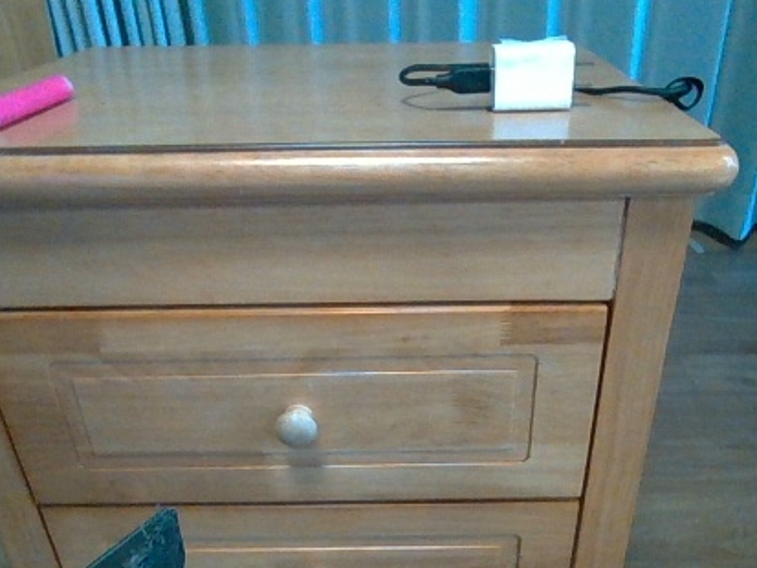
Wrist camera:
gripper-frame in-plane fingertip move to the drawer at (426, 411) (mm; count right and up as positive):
2, -184
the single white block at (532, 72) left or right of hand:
right
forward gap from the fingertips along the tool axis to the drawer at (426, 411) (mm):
304
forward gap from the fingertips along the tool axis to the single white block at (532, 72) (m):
0.373
